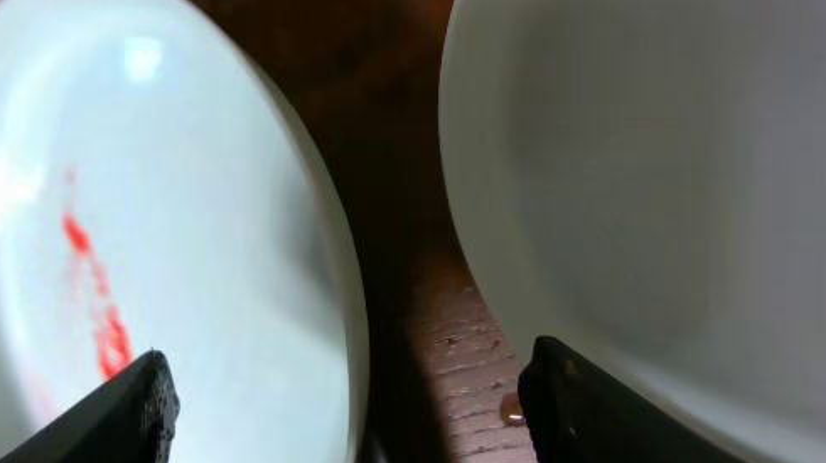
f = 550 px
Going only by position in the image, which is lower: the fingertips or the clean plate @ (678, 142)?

The fingertips

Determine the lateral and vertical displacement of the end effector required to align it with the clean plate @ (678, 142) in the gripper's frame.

7.5 cm to the right / 3.1 cm up

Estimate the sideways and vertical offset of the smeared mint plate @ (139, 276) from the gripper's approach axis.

7.0 cm to the left / 3.7 cm down

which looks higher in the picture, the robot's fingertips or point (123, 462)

The robot's fingertips

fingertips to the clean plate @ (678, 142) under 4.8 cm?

No

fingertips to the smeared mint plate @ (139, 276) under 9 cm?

No

